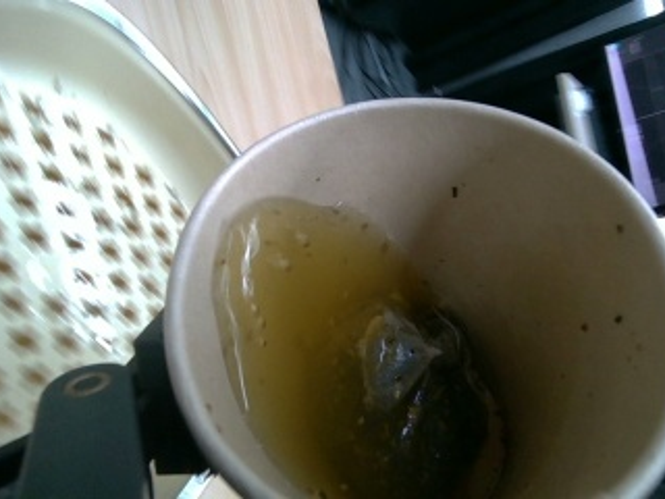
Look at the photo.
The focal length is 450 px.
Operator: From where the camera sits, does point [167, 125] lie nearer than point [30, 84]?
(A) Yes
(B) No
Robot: B
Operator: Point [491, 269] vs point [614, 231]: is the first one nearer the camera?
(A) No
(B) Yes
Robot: A
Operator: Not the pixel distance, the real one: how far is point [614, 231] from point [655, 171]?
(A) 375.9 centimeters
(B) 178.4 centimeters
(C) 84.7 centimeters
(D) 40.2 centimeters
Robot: B
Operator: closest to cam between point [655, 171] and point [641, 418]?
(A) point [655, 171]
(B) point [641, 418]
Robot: B
